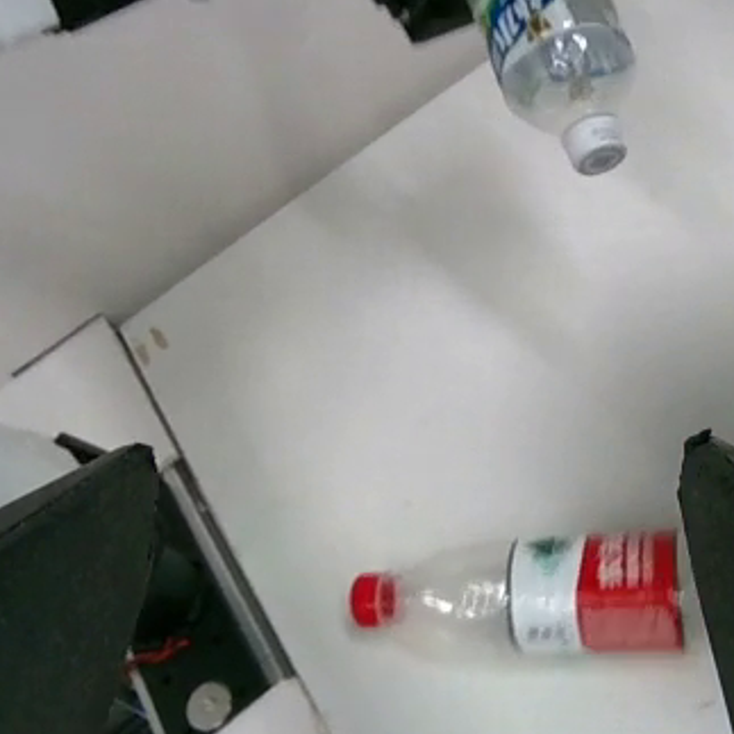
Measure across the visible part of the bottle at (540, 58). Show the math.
Physical size ~ 6.9 cm
Edge pixels: (496, 75), (621, 28)
Size in the image = sqrt((621 - 496)**2 + (75 - 28)**2) = 134 px
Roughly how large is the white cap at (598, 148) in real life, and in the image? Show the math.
Physical size ~ 3.0 cm
Edge pixels: (584, 118), (609, 169)
Size in the image = sqrt((609 - 584)**2 + (169 - 118)**2) = 57 px
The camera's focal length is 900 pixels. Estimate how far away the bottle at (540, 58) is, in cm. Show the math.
Depth = focal length * physical size / size in the image = 900 * 6.9 / 134 = 46.3 cm
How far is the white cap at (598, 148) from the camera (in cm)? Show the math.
Depth = focal length * physical size / size in the image = 900 * 3.0 / 57 = 47.4 cm
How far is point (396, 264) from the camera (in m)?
0.720
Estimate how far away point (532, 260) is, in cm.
67.6
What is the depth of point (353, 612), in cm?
54.6
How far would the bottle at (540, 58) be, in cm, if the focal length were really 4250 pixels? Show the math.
Depth = focal length * physical size / size in the image = 4250 * 6.9 / 134 = 218.8 cm
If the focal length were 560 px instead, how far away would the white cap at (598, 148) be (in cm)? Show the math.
Depth = focal length * physical size / size in the image = 560 * 3.0 / 57 = 29.5 cm
